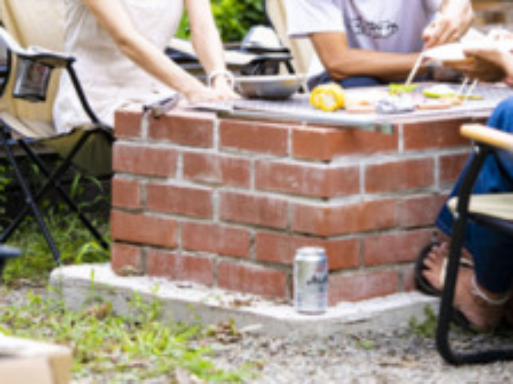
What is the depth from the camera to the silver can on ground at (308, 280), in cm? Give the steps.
Edges: (310, 246), (310, 314)
Actual size parallel to the image plane ≈ 15.6 cm
Size in pixels = 314 - 246 = 68 px
Focal length ≈ 1860 px
Distance from the camera = focal length × actual size / size in pixels = 1860 × 15.6 / 68 = 426.7 cm
